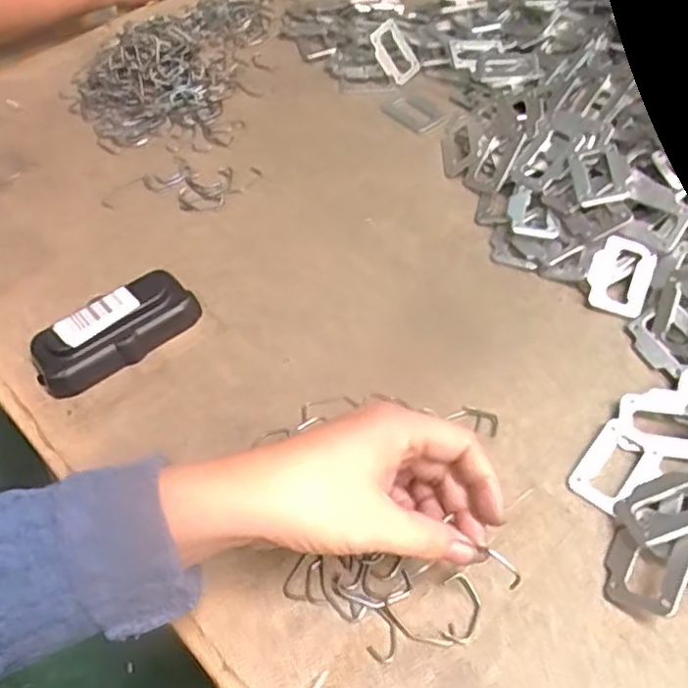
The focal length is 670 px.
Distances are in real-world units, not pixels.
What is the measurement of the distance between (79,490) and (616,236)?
373 mm

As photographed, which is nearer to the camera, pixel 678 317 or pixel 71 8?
pixel 678 317

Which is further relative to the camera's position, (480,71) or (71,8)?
(71,8)

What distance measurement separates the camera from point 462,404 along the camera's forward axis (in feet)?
1.349

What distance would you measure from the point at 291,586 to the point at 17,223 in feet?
1.192

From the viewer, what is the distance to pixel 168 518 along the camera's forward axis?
271 millimetres

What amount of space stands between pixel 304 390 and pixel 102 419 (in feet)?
0.414

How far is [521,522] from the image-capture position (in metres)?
0.367

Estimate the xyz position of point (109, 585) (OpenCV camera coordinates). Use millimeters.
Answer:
(-96, 99, 273)

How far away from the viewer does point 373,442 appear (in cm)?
29.4

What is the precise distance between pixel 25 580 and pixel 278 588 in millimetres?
129

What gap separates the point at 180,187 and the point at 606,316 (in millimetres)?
342

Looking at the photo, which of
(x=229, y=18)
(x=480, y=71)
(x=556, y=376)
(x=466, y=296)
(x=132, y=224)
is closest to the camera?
(x=556, y=376)

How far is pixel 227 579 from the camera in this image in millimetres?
356

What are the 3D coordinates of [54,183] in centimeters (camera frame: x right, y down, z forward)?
(-23.8, -13.2, 55.0)

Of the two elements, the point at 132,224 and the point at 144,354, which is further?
the point at 132,224

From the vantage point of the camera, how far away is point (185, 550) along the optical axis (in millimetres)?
281

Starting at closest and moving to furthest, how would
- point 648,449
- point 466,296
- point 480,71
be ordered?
1. point 648,449
2. point 466,296
3. point 480,71

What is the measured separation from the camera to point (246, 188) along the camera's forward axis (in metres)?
0.548

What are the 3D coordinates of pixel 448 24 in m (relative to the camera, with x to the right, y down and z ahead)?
(0.101, -0.307, 0.645)

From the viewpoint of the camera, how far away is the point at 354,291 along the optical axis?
47.6cm

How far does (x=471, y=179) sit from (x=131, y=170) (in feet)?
0.926

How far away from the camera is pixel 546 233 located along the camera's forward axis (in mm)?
480
